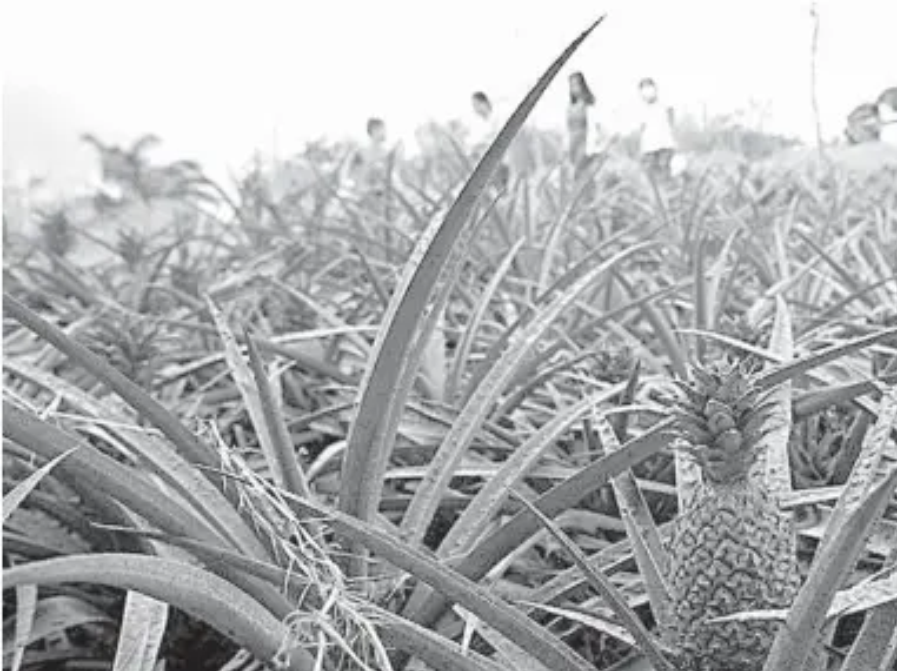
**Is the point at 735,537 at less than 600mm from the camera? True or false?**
false

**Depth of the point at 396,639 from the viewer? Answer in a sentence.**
Relative to the camera, the point at 396,639 sits at a depth of 138.7cm.

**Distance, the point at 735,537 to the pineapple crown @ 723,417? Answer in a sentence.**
Going straight from the point at 735,537 to the pineapple crown @ 723,417 covers 9.5cm.

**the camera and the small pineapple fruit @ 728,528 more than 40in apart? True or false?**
true

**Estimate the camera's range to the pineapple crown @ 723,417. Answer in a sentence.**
The depth of the pineapple crown @ 723,417 is 141.0cm.

